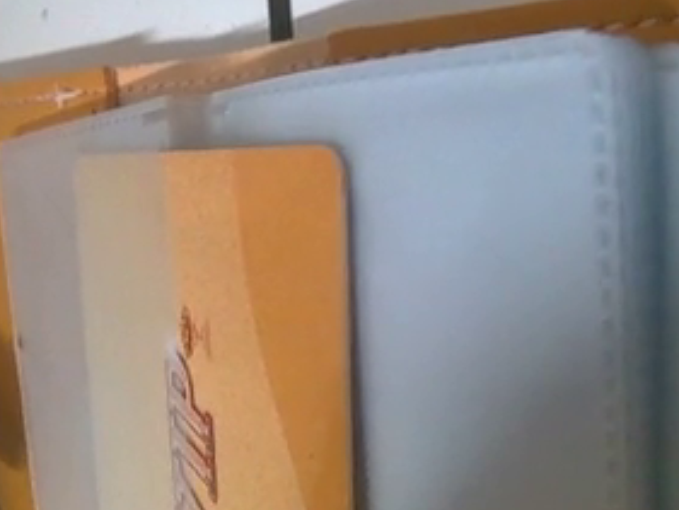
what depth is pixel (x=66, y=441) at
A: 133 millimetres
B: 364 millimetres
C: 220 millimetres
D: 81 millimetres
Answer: A
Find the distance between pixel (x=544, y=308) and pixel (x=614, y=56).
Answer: 18 millimetres
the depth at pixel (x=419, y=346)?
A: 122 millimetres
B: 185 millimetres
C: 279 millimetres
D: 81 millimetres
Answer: D
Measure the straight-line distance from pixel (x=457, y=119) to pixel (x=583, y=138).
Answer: 11 millimetres
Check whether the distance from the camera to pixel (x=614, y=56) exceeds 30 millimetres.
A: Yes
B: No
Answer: A
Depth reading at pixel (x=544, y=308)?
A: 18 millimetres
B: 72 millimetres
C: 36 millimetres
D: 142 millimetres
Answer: B
